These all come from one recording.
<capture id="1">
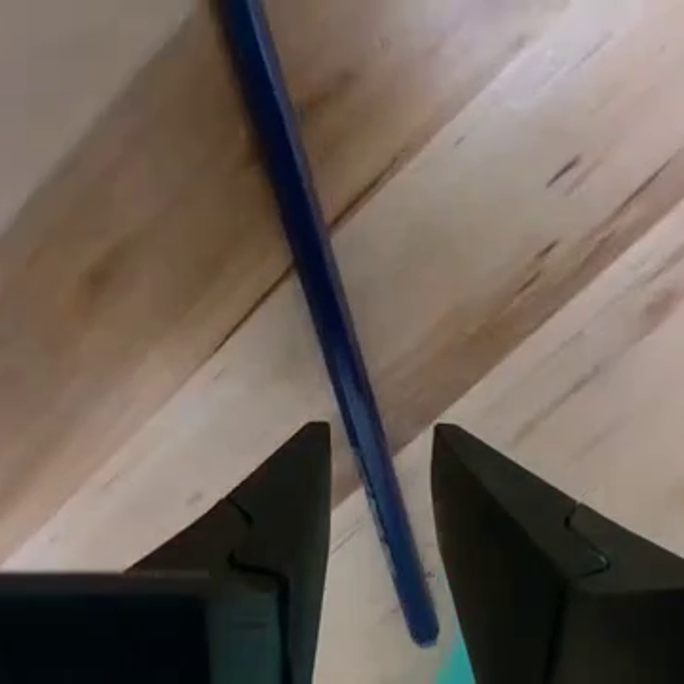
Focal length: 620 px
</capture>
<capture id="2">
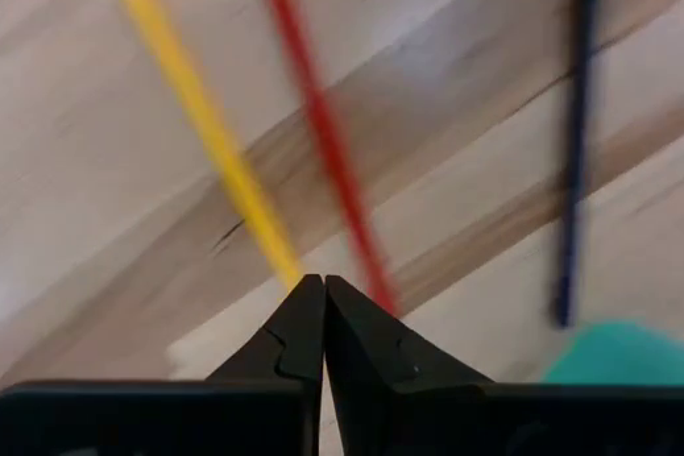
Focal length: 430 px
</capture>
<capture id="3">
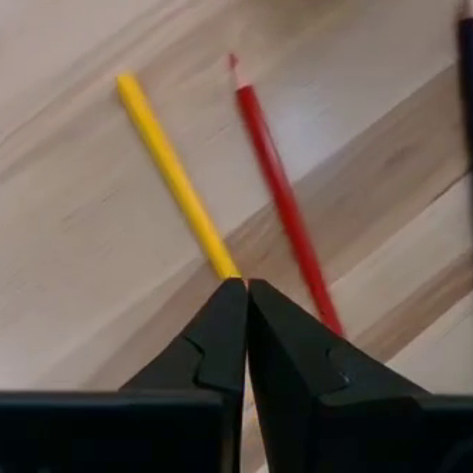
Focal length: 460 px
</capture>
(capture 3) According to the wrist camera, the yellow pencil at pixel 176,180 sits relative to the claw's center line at 1 cm up.
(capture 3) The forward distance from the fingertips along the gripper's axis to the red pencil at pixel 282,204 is 8 cm.
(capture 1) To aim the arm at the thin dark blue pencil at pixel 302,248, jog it 2 cm left and 3 cm up.
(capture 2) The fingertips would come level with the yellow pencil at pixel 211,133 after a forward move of 5 cm.
